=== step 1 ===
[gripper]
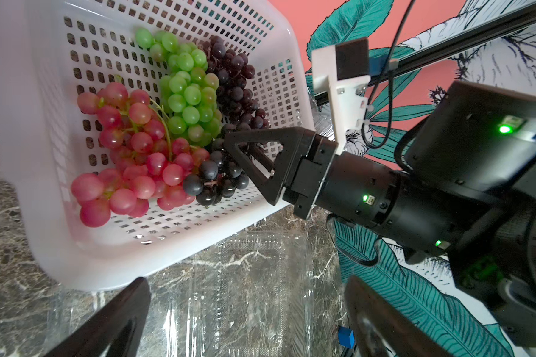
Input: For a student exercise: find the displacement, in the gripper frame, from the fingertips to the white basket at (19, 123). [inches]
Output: left 4 inches, up 3 inches, forward 1 inch
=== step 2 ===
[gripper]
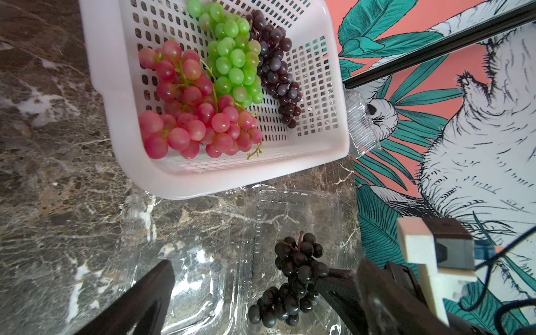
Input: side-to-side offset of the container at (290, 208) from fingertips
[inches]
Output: right 2 inches
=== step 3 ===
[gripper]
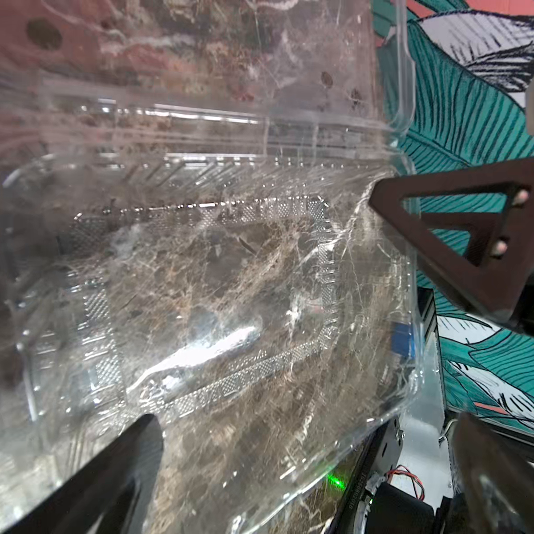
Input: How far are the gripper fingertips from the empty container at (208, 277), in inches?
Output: 4 inches
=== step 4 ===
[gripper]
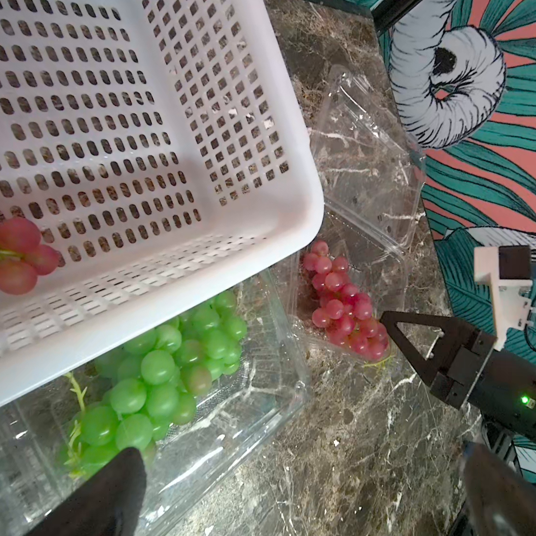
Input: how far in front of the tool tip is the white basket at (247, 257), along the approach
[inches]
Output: 5 inches
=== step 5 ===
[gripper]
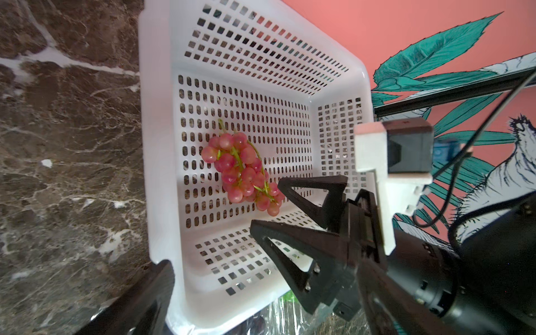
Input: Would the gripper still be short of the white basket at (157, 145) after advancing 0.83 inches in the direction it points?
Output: yep
